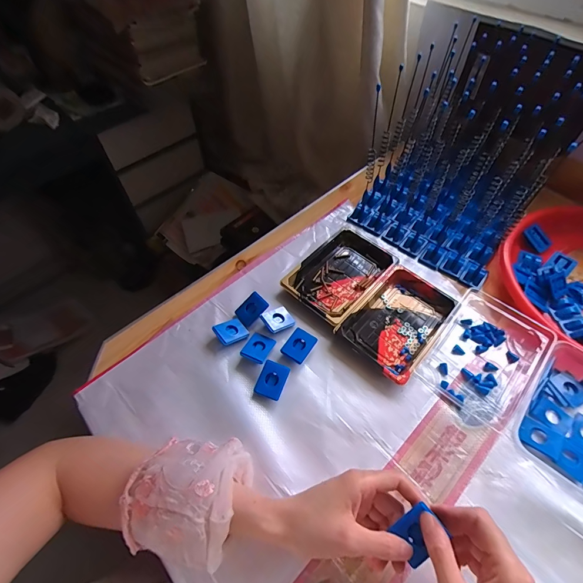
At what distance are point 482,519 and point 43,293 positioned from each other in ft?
5.128

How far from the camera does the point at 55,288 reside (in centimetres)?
134.7

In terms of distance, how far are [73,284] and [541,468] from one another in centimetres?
155.2

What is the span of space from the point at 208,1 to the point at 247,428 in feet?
3.559

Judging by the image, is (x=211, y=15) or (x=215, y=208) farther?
(x=215, y=208)

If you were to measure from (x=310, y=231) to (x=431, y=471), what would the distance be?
40.1cm

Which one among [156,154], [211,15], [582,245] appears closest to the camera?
[582,245]

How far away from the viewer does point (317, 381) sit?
1.461 feet

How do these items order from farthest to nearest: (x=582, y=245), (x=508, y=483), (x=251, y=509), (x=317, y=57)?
(x=317, y=57) → (x=582, y=245) → (x=508, y=483) → (x=251, y=509)

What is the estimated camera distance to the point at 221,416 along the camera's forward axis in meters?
0.426

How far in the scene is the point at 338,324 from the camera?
47.0cm

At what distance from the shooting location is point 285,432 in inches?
16.21

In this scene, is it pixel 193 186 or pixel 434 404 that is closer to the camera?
pixel 434 404

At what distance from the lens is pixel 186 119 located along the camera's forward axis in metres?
1.087

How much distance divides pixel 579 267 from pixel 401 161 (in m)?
0.336

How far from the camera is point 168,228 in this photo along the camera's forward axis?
1.243 metres

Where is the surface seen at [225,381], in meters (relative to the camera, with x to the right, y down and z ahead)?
(-0.088, 0.120, 0.450)

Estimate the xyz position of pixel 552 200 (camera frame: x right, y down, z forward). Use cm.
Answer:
(48.7, -17.0, 63.0)

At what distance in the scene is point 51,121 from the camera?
2.939ft

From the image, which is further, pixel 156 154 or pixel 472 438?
pixel 156 154

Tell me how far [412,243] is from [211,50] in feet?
2.857

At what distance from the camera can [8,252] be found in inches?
44.04

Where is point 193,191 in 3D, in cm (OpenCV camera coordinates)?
(-36.9, -37.5, 127.0)
